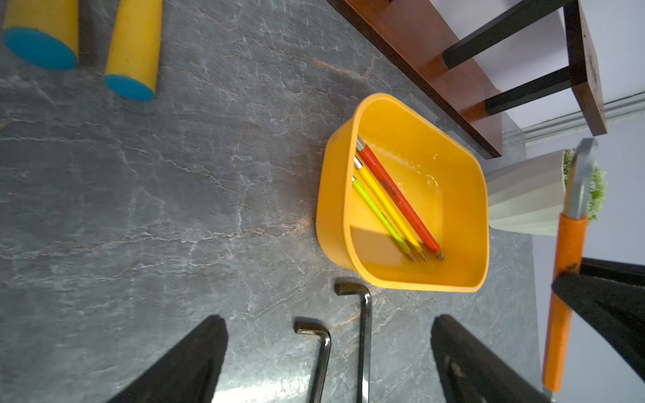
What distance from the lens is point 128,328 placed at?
0.473ft

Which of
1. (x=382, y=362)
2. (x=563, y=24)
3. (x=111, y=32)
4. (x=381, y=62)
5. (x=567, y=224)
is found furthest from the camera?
(x=563, y=24)

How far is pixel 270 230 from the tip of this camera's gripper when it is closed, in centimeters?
12.0

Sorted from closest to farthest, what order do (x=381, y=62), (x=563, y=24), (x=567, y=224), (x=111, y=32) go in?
1. (x=567, y=224)
2. (x=111, y=32)
3. (x=381, y=62)
4. (x=563, y=24)

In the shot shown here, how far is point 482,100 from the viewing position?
0.461 meters

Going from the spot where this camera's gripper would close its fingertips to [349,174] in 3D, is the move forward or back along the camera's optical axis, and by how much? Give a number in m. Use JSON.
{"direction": "forward", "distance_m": 0.079}

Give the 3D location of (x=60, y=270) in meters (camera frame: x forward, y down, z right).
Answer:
(0.131, 0.039, -0.153)

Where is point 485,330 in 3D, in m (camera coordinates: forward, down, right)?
(0.402, 0.220, 0.287)

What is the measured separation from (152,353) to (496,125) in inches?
25.32

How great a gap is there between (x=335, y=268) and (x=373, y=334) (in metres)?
0.089

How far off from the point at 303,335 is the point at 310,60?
262 mm

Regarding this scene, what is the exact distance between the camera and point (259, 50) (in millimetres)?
214

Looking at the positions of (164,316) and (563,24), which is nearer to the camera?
(164,316)

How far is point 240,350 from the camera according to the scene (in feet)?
0.585

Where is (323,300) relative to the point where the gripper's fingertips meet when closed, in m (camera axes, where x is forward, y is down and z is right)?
(0.129, 0.044, -0.002)

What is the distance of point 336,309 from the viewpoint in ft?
0.762

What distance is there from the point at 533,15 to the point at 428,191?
0.247m

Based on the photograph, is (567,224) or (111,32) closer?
(567,224)

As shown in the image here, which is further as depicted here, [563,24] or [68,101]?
[563,24]

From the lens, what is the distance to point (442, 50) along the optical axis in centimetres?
38.8

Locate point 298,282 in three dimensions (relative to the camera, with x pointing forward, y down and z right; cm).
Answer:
(21.2, 7.4, -2.5)

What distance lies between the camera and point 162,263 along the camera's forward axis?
0.515ft

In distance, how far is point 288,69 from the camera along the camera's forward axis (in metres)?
0.230

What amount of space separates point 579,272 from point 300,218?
0.196 metres

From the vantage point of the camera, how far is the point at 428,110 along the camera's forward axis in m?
0.372

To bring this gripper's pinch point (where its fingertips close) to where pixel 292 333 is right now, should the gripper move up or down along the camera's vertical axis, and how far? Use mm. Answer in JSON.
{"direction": "down", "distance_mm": 63}

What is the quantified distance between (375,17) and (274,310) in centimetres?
34.5
